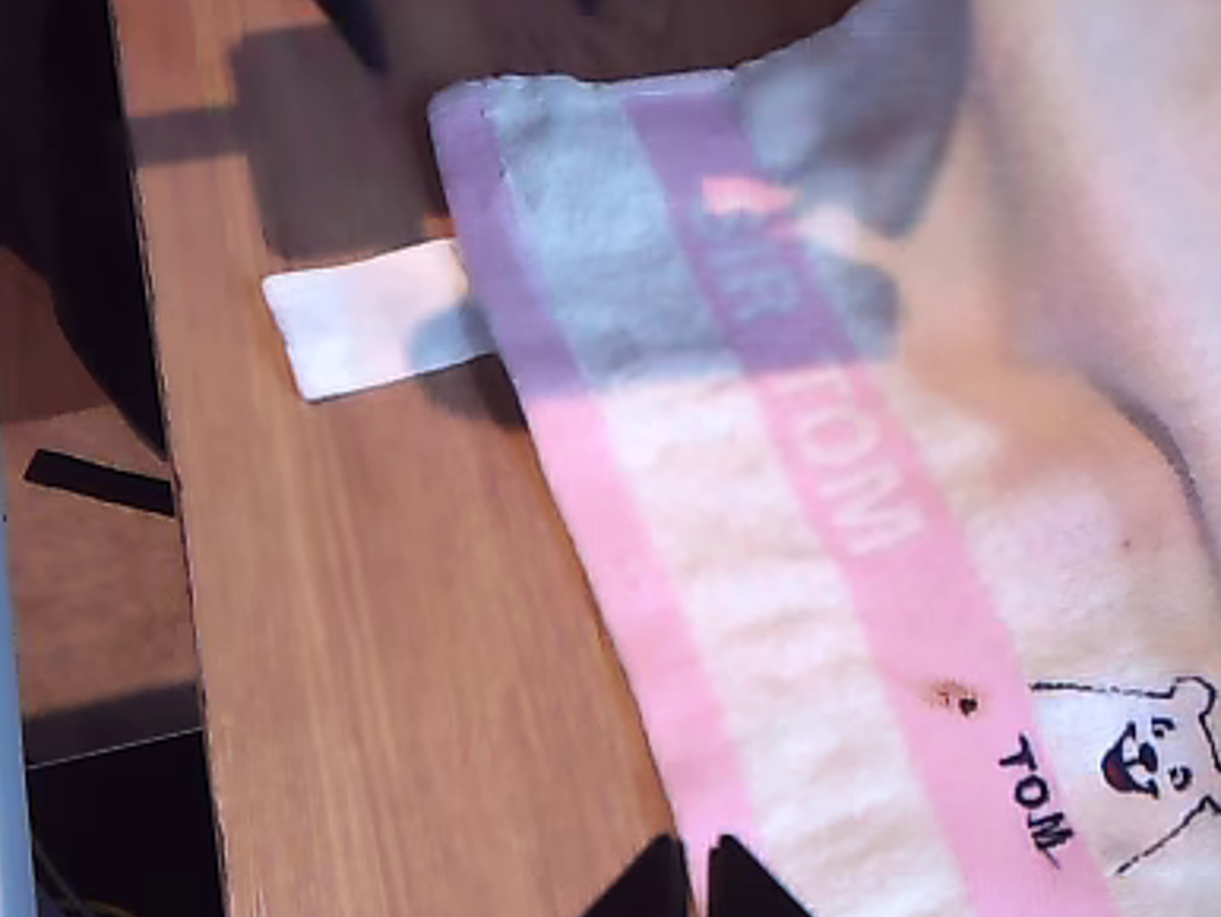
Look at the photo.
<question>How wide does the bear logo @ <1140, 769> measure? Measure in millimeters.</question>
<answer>30mm</answer>
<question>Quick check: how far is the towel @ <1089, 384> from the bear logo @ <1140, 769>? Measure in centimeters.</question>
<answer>7.3cm</answer>
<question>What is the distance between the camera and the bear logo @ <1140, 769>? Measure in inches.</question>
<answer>9.6in</answer>
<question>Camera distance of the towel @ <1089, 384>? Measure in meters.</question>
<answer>0.267m</answer>
